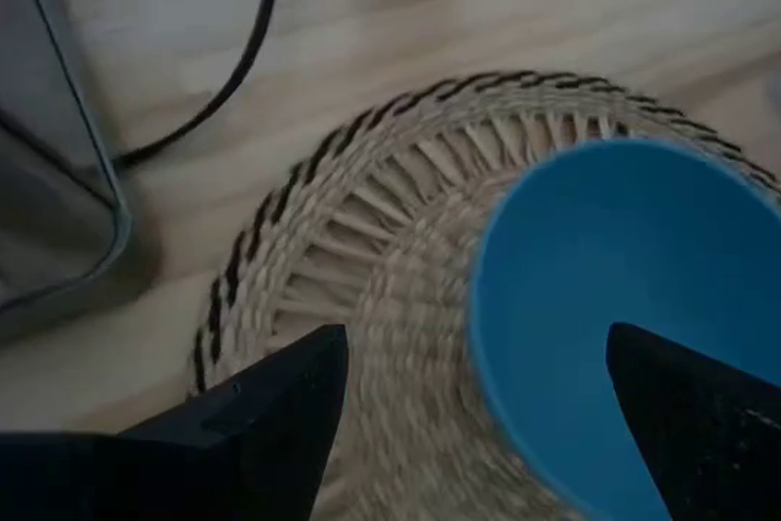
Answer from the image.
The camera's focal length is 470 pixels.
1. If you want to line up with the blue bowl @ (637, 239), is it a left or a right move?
Right, no doubt.
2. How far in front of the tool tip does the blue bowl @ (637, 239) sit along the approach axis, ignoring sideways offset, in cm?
About 11.9 cm, forward only.
